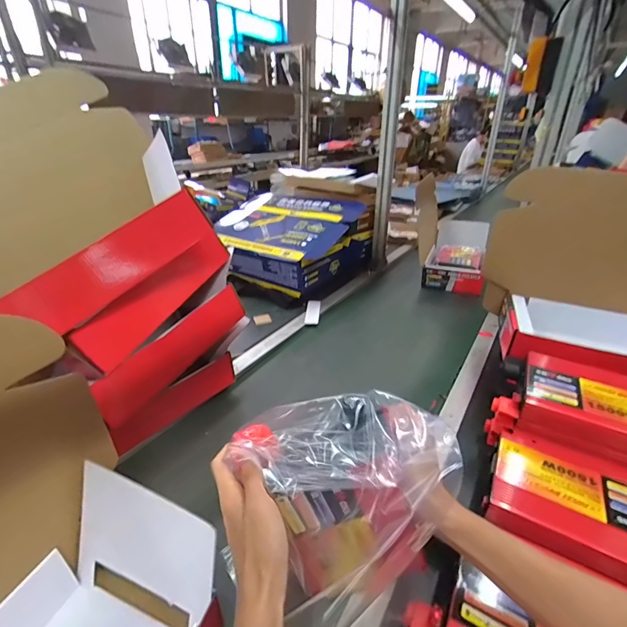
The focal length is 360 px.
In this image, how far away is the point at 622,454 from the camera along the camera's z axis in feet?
1.682

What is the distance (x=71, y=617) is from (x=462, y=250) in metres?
1.413

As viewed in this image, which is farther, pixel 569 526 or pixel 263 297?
pixel 263 297

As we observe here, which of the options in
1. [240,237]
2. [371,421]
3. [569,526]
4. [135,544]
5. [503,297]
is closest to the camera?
[371,421]

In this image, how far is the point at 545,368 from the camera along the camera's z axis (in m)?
0.644

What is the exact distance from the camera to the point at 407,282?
50.84 inches

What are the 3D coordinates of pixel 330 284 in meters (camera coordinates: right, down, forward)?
(0.058, -0.099, 1.219)

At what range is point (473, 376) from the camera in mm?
798

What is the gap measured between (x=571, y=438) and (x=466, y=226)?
3.432ft

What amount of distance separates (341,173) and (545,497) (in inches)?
48.29

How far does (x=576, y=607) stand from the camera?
29.6cm

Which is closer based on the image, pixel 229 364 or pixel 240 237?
pixel 229 364

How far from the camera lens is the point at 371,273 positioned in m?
1.378

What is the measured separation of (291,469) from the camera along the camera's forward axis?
0.322 meters

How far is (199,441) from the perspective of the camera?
654mm

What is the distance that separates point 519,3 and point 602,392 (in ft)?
6.529

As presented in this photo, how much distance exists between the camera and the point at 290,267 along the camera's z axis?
1.099 metres

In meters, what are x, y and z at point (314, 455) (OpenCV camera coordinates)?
(0.001, 0.127, 0.325)

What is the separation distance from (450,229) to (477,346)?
0.761 metres

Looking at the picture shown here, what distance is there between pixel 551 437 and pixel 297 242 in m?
0.835

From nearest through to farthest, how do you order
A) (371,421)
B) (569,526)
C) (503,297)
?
1. (371,421)
2. (569,526)
3. (503,297)

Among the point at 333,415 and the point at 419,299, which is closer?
the point at 333,415

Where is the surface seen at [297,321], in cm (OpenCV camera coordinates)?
(-4.6, 2.2, 103.5)
